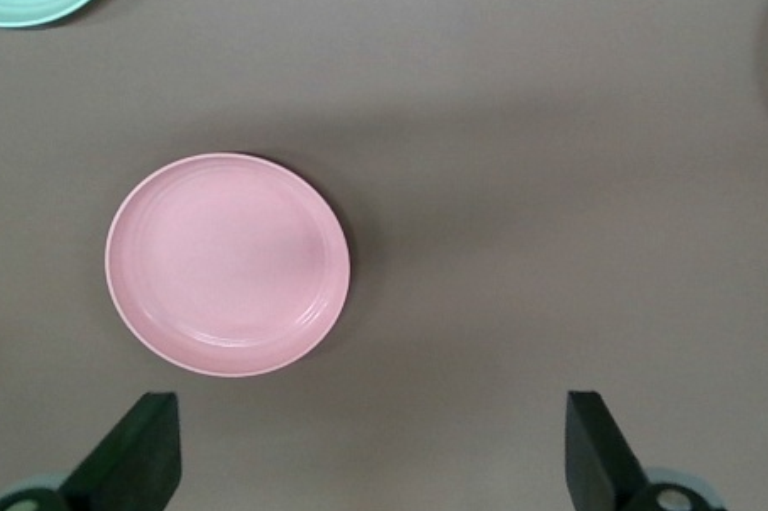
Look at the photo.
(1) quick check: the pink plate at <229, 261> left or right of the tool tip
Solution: left
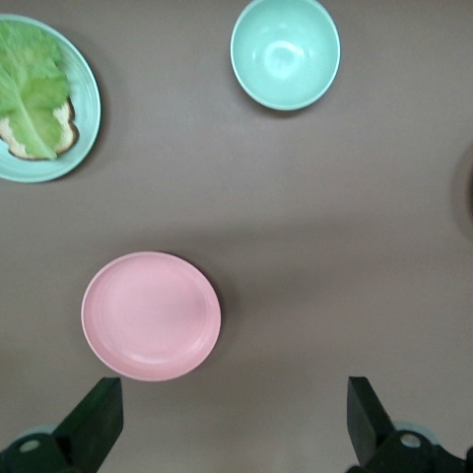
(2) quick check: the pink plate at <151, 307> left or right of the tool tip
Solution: left
